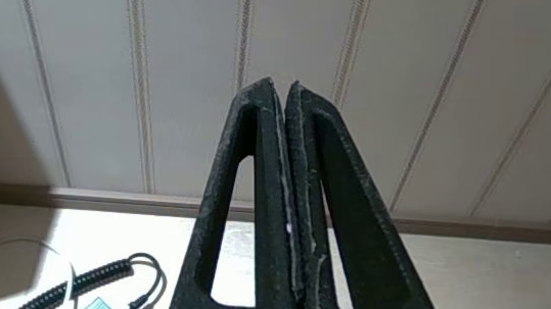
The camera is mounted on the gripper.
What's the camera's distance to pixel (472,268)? 76.1 cm
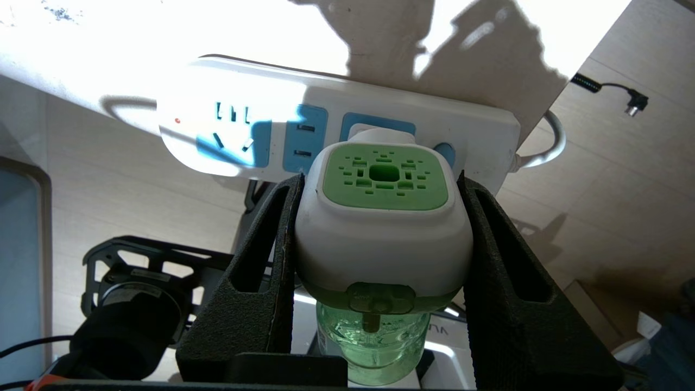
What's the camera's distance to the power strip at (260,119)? 18.7 cm
